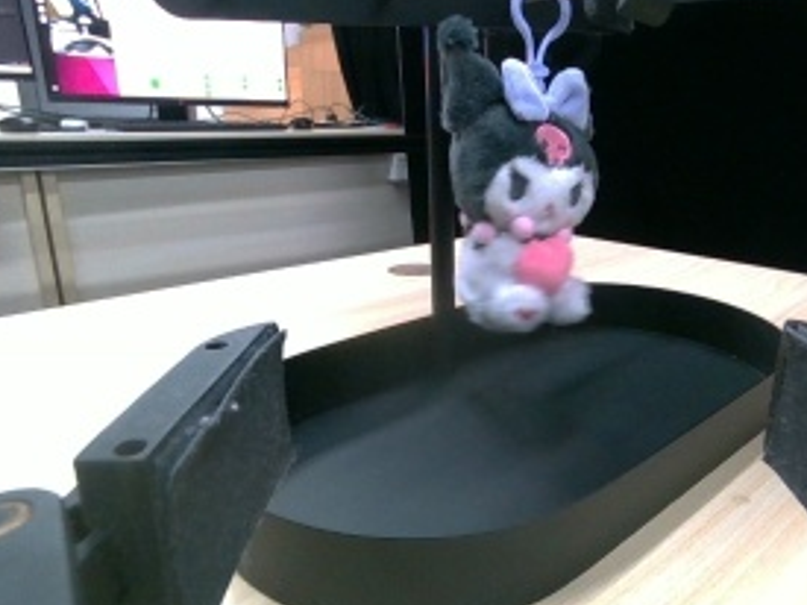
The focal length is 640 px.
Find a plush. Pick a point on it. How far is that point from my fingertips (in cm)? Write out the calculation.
Where the fingertips would meet: at (521, 359), depth ≈ 11.4 cm
Plush: at (515, 124), depth ≈ 27.0 cm
Forward = object depth - fingertip depth = 27.0 - 11.4 = 15.6 cm
Right of the fingertips ≈ 1.1 cm
Down from the fingertips ≈ -8.9 cm
Total distance = sqrt(forward^2 + right^2 + down^2) = sqrt(15.6^2 + 1.1^2 + (-8.9)^2) = 18.0 cm
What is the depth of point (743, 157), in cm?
87.8
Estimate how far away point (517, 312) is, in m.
0.288
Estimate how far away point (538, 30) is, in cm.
31.6
